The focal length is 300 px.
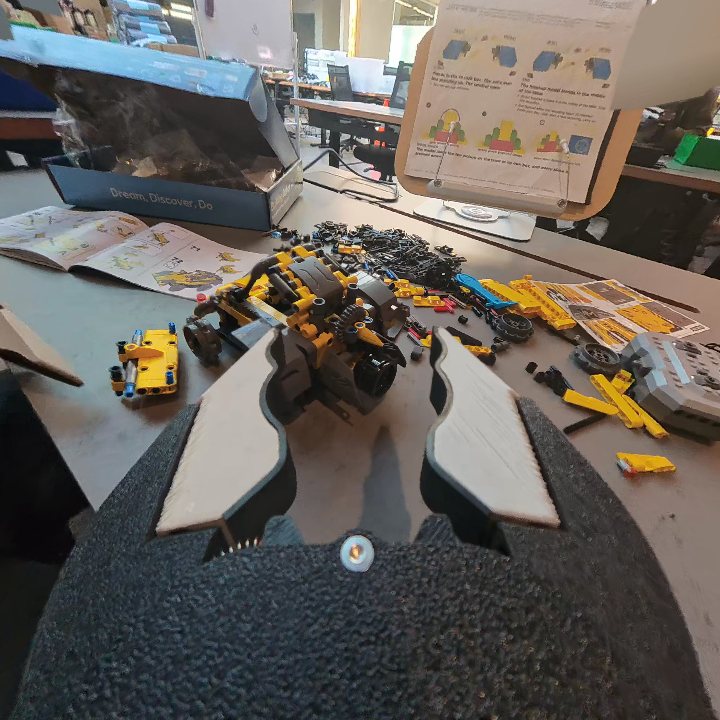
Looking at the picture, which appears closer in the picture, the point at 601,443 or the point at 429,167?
the point at 601,443

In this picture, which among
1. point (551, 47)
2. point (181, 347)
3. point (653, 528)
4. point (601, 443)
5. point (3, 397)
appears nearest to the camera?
point (653, 528)

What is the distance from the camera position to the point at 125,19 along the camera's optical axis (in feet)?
9.677

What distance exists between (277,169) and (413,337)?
405 millimetres

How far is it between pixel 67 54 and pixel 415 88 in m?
0.451

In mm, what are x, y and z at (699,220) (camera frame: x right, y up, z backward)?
(1663, 682, -1488)

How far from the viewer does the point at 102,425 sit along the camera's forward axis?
20.3 centimetres

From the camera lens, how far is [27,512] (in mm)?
304

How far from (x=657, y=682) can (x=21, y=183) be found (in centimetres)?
86.5

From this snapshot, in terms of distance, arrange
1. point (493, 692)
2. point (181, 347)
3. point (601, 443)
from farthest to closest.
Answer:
1. point (181, 347)
2. point (601, 443)
3. point (493, 692)

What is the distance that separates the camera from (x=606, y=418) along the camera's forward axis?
0.247 m

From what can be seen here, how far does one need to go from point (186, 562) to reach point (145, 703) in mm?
18

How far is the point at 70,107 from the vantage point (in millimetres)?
406

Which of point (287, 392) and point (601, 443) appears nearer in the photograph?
point (287, 392)

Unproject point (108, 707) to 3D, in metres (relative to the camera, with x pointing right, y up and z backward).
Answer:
(-0.031, -0.042, -0.037)

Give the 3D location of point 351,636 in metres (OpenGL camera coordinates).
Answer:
(-0.001, -0.039, -0.043)

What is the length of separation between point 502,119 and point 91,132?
0.596 metres

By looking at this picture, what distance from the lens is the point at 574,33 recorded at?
0.434 metres

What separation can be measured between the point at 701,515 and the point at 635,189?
1.749 meters

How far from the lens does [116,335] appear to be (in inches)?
10.58

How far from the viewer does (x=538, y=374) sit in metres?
0.269

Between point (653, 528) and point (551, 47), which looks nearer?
point (653, 528)

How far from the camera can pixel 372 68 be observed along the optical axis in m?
3.918
